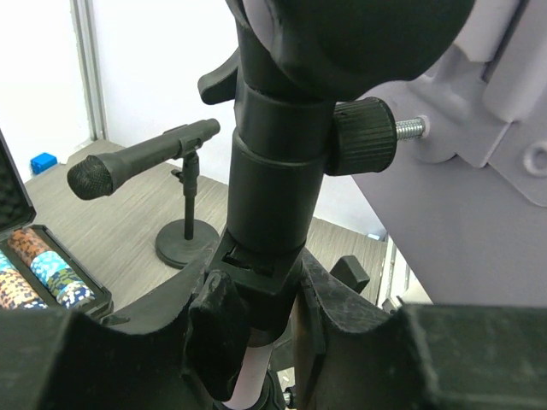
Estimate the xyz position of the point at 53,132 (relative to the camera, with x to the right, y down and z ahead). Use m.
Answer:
(-0.477, -0.157, 0.779)

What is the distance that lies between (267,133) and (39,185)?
30.75 inches

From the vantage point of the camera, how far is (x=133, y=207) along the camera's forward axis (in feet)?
2.334

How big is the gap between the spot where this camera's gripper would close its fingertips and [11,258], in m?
0.512

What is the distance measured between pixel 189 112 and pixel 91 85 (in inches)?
9.60

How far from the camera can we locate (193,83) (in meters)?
0.748

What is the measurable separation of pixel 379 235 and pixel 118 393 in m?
0.799

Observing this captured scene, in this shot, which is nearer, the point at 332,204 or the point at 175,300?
the point at 175,300

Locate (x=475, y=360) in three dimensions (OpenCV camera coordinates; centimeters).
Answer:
(1.7, 1.3, 3.2)

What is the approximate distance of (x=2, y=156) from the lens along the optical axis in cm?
52.4

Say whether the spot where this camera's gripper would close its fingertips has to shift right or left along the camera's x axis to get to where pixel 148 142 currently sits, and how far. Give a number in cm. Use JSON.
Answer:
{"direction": "left", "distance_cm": 14.8}

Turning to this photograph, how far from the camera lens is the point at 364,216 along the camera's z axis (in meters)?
0.784

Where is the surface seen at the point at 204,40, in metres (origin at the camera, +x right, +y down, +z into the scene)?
(-0.131, -0.311, 0.693)

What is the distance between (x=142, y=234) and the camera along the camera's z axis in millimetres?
660

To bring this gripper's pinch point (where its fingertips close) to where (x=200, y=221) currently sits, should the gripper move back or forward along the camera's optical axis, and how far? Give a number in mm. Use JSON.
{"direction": "forward", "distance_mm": 533}

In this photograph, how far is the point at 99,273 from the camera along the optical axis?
577 millimetres

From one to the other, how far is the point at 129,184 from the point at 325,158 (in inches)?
29.13

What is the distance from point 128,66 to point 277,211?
2.652 feet

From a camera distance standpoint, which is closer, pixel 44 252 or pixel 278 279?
pixel 278 279

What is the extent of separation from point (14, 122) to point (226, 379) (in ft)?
2.588

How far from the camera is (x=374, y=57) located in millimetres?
60

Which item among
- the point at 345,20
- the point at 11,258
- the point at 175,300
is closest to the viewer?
the point at 345,20

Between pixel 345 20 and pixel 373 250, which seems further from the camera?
pixel 373 250

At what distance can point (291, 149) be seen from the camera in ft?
0.277

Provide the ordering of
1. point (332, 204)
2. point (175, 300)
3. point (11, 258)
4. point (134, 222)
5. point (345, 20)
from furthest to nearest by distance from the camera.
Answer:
point (332, 204)
point (134, 222)
point (11, 258)
point (175, 300)
point (345, 20)

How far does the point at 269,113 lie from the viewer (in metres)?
0.079

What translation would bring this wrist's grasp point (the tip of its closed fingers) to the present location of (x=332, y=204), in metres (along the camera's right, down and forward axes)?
(0.134, -0.020, 0.640)
